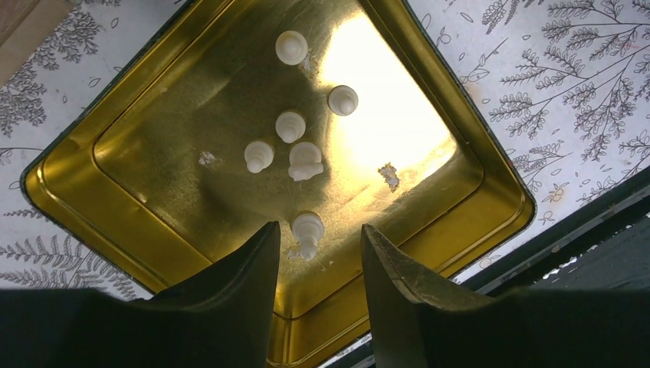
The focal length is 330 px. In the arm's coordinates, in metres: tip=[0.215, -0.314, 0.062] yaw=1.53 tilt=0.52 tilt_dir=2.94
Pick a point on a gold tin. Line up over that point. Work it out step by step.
Gold tin: at (141, 180)
Going straight down, the gripper lands at: (315, 187)
Error right in the image ≈ -0.100 m
Error up in the image ≈ 0.006 m
Image right, in the arm's axes = (cos(yaw), sin(yaw)) = (cos(1.53), sin(1.53)) = (0.041, 0.999)
Image up, in the arm's axes = (-sin(yaw), cos(yaw)) = (-0.999, 0.041)
Move = error right × image right + error up × image up = -0.100 × (0.041, 0.999) + 0.006 × (-0.999, 0.041) = (-0.010, -0.100) m
Target = tip + move = (0.215, -0.314) + (-0.010, -0.100) = (0.205, -0.414) m
Distance to move = √((-0.010)² + (-0.100)²) = 0.100 m
Already lined up (within 0.02 m)? 0.100 ≥ 0.02, so no
